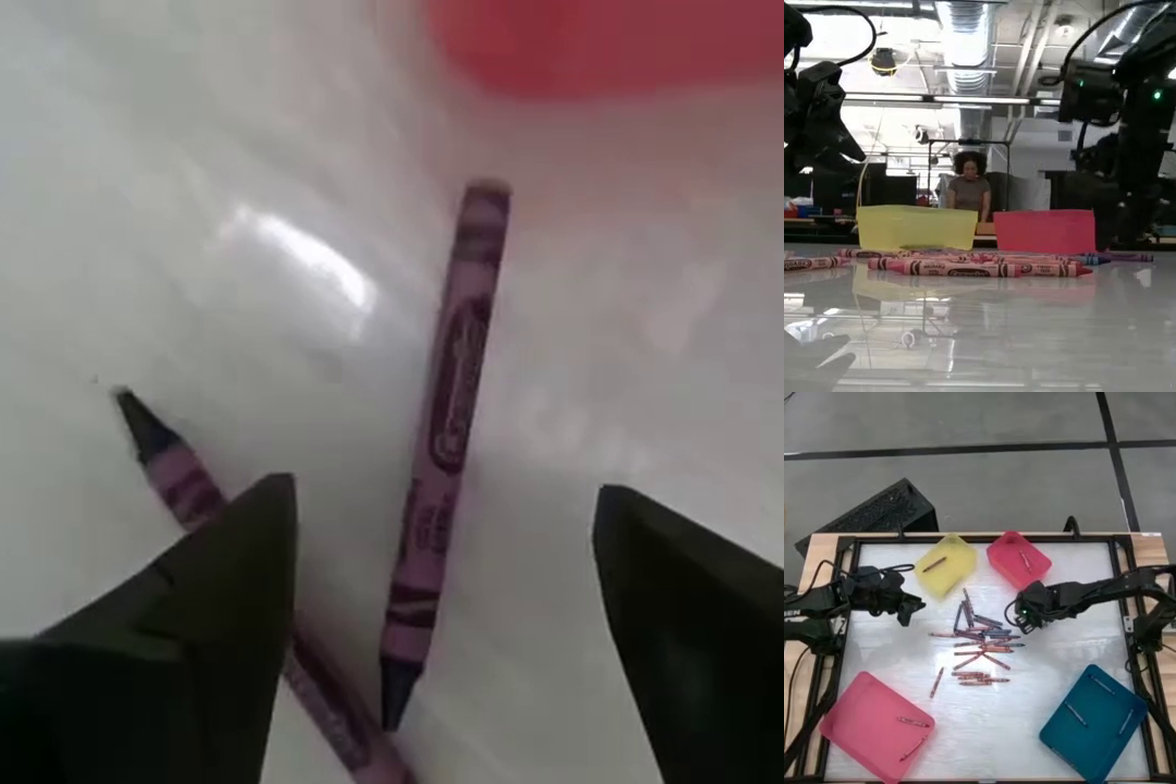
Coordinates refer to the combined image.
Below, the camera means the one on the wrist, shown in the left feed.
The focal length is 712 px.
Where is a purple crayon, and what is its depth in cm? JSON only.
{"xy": [443, 439], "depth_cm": 11.9}
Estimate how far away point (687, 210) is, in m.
0.127
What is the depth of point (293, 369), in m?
0.123
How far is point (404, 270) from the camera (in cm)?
12.5
